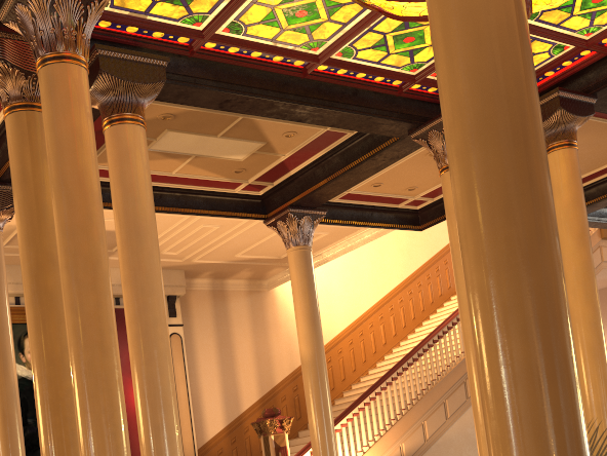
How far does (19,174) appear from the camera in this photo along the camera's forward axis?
290 inches

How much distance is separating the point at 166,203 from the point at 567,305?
373 inches

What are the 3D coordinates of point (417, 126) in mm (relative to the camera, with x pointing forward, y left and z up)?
(10452, -1271, 1101)

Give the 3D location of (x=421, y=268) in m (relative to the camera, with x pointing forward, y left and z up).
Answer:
(21.03, -2.77, -0.94)

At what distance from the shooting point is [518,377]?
296 cm

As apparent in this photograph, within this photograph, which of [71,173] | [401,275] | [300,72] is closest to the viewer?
[71,173]

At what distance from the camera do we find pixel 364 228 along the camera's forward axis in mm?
15613

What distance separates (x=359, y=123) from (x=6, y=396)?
4842 millimetres

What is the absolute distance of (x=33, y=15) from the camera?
689 cm

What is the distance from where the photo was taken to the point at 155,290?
761 cm

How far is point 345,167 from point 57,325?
5369 mm

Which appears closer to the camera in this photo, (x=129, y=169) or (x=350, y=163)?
(x=129, y=169)

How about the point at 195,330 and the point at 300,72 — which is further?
the point at 195,330

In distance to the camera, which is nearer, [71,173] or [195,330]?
[71,173]

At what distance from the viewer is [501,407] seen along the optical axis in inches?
117

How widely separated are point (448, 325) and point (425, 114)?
20.1 feet

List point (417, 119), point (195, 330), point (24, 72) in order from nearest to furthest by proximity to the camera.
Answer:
point (24, 72)
point (417, 119)
point (195, 330)

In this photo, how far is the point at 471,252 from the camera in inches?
125

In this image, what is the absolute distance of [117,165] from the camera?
25.8ft

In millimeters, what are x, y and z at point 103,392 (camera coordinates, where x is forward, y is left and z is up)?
(6194, 1389, -1137)

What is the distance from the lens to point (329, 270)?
19.5 metres

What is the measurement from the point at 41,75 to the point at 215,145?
422 cm

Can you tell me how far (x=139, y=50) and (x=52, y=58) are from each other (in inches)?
67.8
